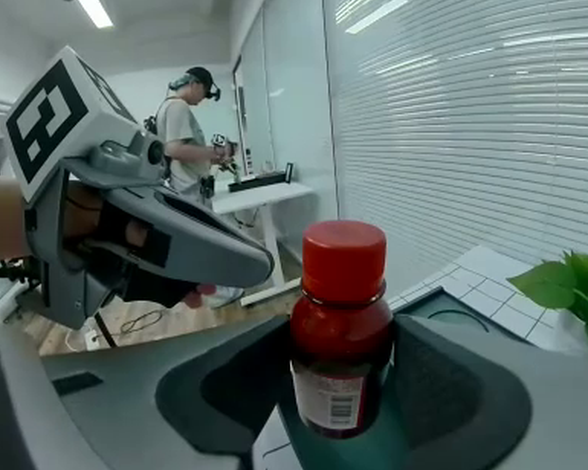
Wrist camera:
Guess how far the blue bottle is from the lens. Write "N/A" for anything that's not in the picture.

N/A

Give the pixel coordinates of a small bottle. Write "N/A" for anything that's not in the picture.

<341, 350>

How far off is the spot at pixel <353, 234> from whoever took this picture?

8.2 cm

